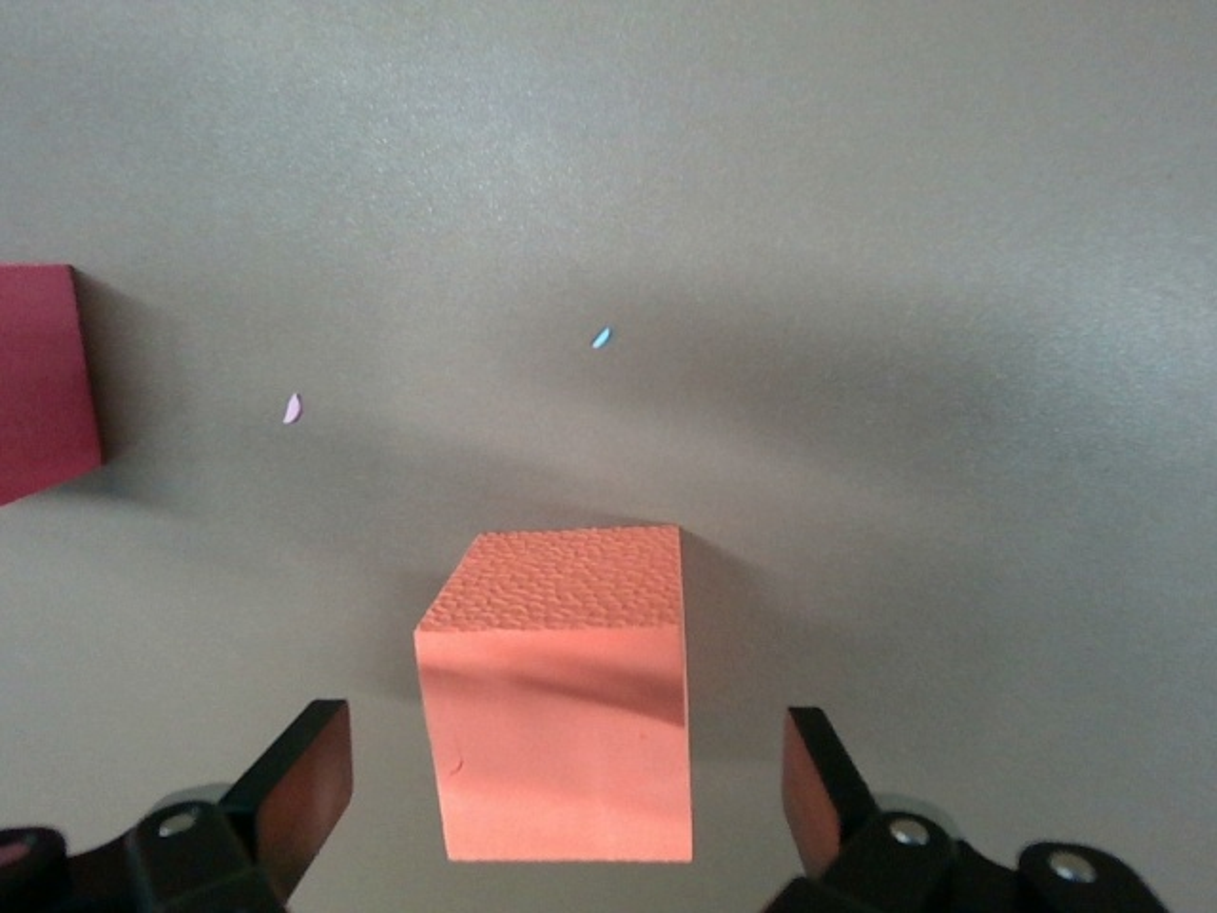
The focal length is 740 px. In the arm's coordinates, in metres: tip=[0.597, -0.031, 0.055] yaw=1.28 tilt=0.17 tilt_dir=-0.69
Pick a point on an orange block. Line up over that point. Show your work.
Orange block: pixel (554, 714)
Going straight down, the gripper lands at: (568, 741)
Gap right in the picture ≈ -0.003 m
Gap up in the picture ≈ 0.007 m
Picture right, in the arm's axes = (cos(yaw), sin(yaw)) = (cos(1.28), sin(1.28)) = (0.287, 0.958)
Picture up, in the arm's axes = (-sin(yaw), cos(yaw)) = (-0.958, 0.287)
Move = gap right × picture right + gap up × picture up = -0.003 × (0.287, 0.958) + 0.007 × (-0.958, 0.287) = (-0.008, -0.001) m
Target = tip + move = (0.597, -0.031) + (-0.008, -0.001) = (0.589, -0.032) m
Length of the move = √((-0.008)² + (-0.001)²) = 0.008 m
Lined up before the move (within 0.02 m)? 0.008 < 0.02, so yes
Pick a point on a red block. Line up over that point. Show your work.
Red block: pixel (42, 383)
Going straight down, the gripper lands at: (568, 741)
Gap right in the picture ≈ -0.144 m
Gap up in the picture ≈ 0.078 m
Picture right, in the arm's axes = (cos(yaw), sin(yaw)) = (cos(1.28), sin(1.28)) = (0.287, 0.958)
Picture up, in the arm's axes = (-sin(yaw), cos(yaw)) = (-0.958, 0.287)
Move = gap right × picture right + gap up × picture up = -0.144 × (0.287, 0.958) + 0.078 × (-0.958, 0.287) = (-0.116, -0.116) m
Target = tip + move = (0.597, -0.031) + (-0.116, -0.116) = (0.481, -0.147) m
Length of the move = √((-0.116)² + (-0.116)²) = 0.164 m
Lined up before the move (within 0.02 m)? 0.164 ≥ 0.02, so no
